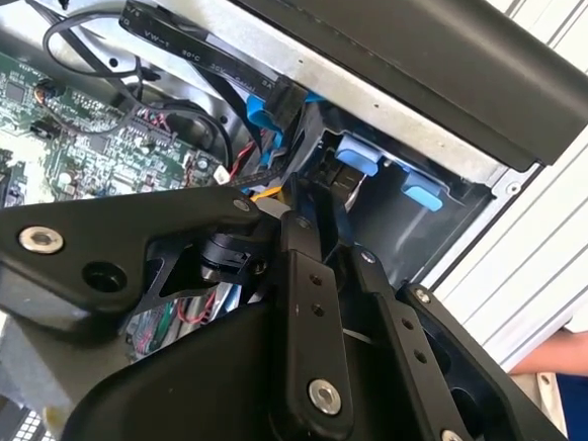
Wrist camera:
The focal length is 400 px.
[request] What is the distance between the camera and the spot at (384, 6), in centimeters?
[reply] 11.5
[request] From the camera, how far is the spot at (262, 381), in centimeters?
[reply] 7.1
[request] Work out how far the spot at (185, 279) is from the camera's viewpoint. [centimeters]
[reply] 10.6
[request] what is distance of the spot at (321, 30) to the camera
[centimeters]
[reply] 11.8
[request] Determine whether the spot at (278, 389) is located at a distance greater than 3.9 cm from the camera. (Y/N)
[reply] Y.
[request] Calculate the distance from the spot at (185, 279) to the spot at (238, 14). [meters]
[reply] 0.077
